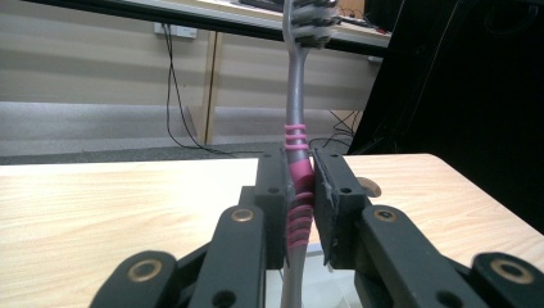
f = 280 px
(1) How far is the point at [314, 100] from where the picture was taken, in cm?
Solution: ~168.3 cm.
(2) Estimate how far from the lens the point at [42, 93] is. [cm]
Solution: ~113.8 cm.
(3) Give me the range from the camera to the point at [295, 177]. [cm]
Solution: ~9.6 cm.
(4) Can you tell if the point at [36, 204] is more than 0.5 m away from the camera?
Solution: No.
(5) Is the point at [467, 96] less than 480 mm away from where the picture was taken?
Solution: No.
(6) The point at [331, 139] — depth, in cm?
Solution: ~205.7 cm.
